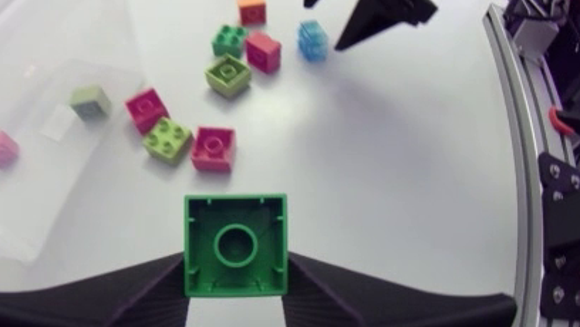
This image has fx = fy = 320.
Could you figure out which of point column 371, row 73 and the dark green brick at column 236, row 243 is farther away? Tell me briefly. point column 371, row 73
I want to know how far point column 67, row 59 is from the camera. Tell me briefly. Roughly 7.2 inches from the viewpoint.
ok so point column 236, row 68 and point column 23, row 87, which one is further away from the camera in this shot
Tell me briefly. Point column 236, row 68 is farther.
What depth would a depth sensor at the camera report for point column 354, row 164? Tell me briefly. 11.0 inches.
What distance is point column 468, row 252 from the camera at? Tell me briefly. Maybe 9.8 inches.
Give me the direct distance from the dark green brick at column 236, row 243 to point column 468, row 252. Tell me briefly. Roughly 9.4 inches.
Depth to point column 442, row 236, please. Tell me briefly. Close to 10.0 inches.
Could you work out the distance between point column 236, row 68 and point column 354, row 164? Tell me briefly. Just about 5.7 inches.
